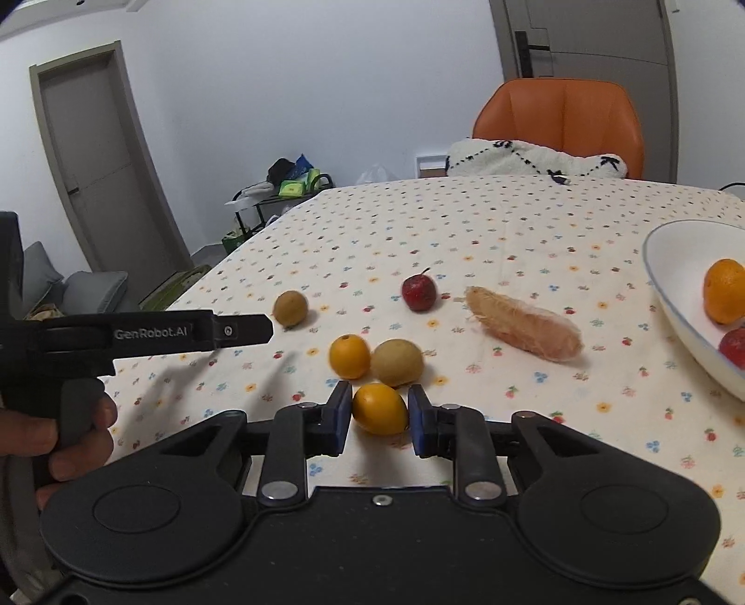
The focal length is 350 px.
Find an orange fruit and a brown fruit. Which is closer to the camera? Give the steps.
Orange fruit: at (348, 352), depth ≈ 19.1 cm
Brown fruit: at (291, 305), depth ≈ 24.9 cm
Comparison: 19.1 < 24.9
Closer: orange fruit
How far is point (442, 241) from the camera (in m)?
0.324
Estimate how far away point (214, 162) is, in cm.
209.7
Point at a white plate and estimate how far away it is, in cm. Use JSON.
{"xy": [679, 252], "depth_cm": 18.9}
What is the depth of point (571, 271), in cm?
24.3
